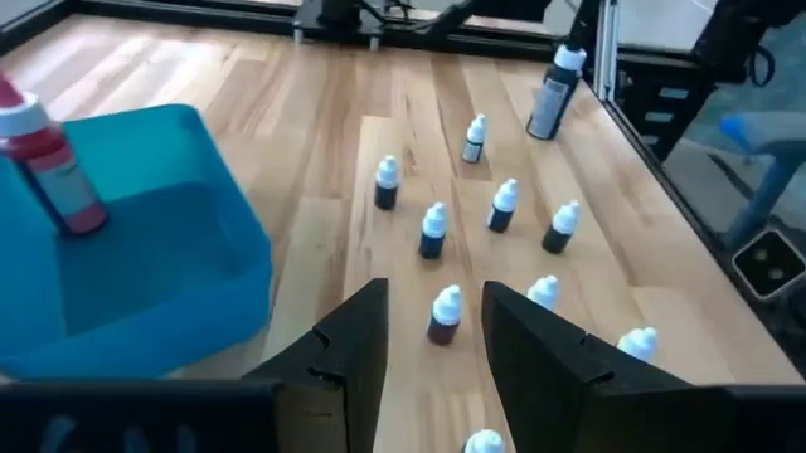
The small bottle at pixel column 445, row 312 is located 15 centimetres from the end effector's fingertips.
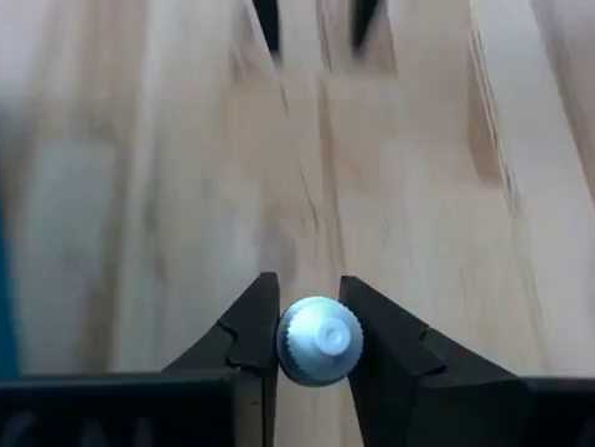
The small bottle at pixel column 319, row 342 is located 3 centimetres from the end effector's fingertips.
